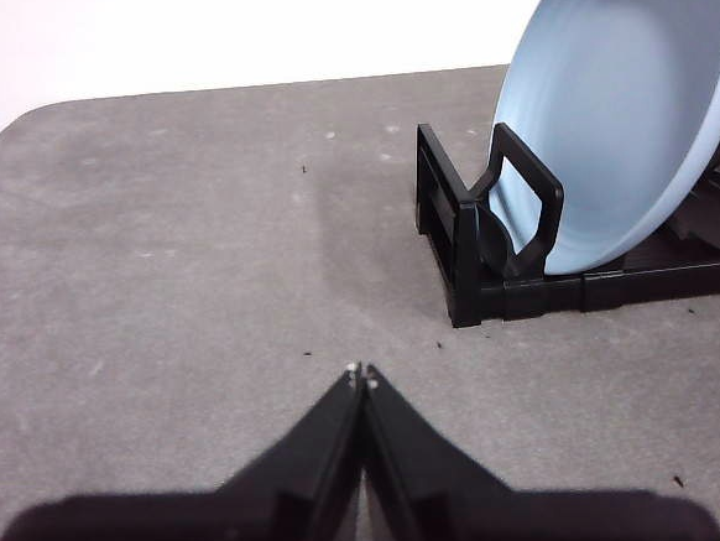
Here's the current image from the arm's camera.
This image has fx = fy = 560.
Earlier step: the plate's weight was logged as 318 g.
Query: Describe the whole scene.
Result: A light blue plate stands tilted in a black rack at the right of a grey, speckled surface. The dark tips of a gripper point into view from the bottom edge. Most of the surface on the left is empty, apart from small marks and specks.
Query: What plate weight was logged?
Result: 318 g
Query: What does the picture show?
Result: It shows a light blue plate held upright in a black rack on a grey surface, with a dark gripper in the foreground.
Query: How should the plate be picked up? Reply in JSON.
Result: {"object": "light blue plate", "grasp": "pinch the exposed rim", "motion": "lift it up clear of the rack before moving sideways", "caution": "avoid hitting the black rack"}
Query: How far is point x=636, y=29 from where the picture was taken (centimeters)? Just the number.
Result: 31.6
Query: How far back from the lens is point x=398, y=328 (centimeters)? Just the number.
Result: 32.3
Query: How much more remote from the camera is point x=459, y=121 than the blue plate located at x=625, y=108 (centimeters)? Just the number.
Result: 27.5
